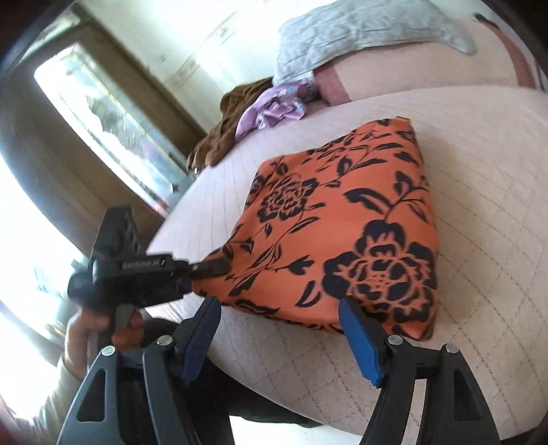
> Locate a purple garment with one point.
(274, 109)
> I want to know how far the surface at (196, 336) is from the camera. [cm] A rough figure will do. Spell it out.
eight centimetres
